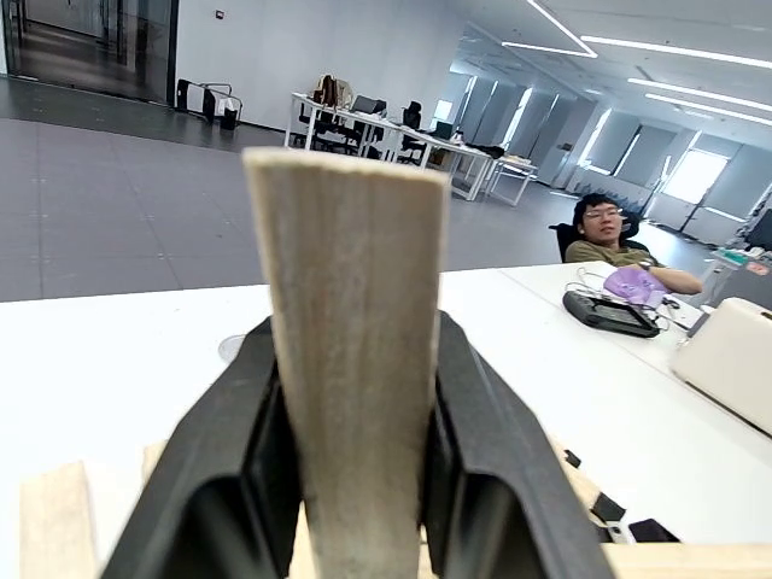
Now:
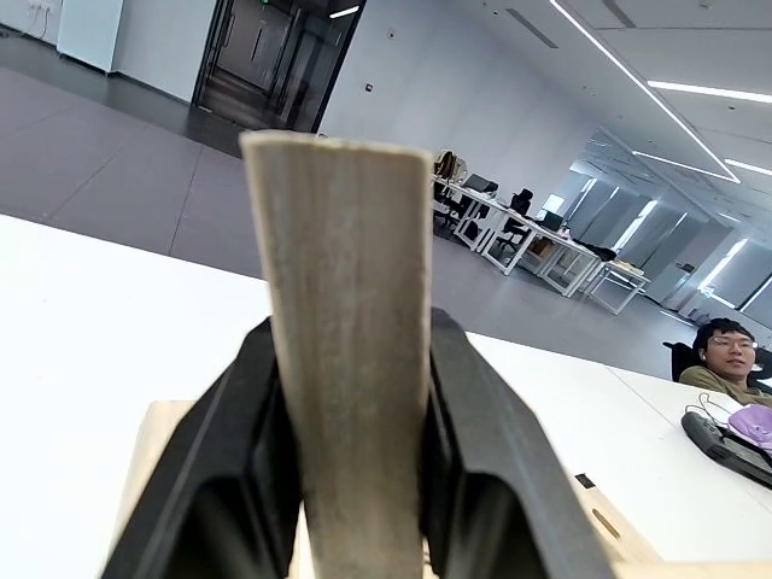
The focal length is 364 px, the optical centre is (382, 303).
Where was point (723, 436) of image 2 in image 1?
[595, 304]
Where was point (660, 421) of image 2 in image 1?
[545, 306]
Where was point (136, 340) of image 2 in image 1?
out of view
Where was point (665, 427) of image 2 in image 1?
[549, 311]
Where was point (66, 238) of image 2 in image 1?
out of view
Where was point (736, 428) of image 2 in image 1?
[610, 290]
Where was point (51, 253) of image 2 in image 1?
out of view
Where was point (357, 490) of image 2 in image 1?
moved
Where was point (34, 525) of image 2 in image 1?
out of view
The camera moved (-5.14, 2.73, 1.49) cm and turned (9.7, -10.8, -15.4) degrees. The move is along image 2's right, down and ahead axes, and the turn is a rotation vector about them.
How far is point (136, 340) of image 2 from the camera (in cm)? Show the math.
Match in image 1: out of view, so can't triangulate
Depth by eye ≈ 30.3 cm
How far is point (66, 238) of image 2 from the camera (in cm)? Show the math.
Match in image 1: out of view, so can't triangulate
Depth by eye ≈ 37.6 cm
